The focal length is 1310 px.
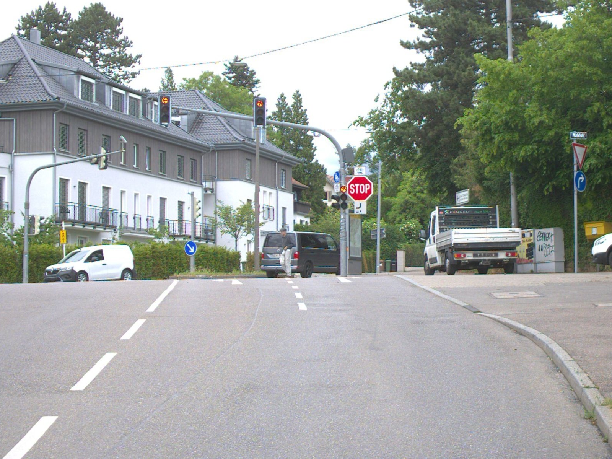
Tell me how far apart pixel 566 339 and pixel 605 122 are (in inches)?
940

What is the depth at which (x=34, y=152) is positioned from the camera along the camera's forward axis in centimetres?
7148

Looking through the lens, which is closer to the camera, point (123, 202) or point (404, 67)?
point (404, 67)

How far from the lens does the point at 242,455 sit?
854 cm

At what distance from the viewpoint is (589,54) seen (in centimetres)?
3739

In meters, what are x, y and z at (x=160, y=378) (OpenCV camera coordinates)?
(-1.38, 1.40, 12.39)

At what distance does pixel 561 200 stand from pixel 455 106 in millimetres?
12162

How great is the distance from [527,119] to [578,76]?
2.13 metres

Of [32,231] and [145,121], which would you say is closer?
[32,231]

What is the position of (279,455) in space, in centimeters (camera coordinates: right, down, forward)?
(-17, 146, 851)

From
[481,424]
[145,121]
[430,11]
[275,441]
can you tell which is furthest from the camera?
[145,121]

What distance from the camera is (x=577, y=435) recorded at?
936 cm

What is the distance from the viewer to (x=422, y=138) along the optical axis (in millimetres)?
53686

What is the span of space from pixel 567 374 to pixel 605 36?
87.2 ft

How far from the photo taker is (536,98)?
39.6 metres

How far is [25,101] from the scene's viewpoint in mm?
71189

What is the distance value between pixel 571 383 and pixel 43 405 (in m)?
4.89

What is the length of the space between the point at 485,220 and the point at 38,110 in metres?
36.6

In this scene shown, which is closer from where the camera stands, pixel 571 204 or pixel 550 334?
pixel 550 334

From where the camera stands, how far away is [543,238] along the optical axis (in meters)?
42.6

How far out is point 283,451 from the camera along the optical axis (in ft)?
28.6

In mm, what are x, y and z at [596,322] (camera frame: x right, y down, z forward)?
(3981, 1270, 17964)

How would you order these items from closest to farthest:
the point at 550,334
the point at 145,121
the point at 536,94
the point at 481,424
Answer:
the point at 481,424
the point at 550,334
the point at 536,94
the point at 145,121
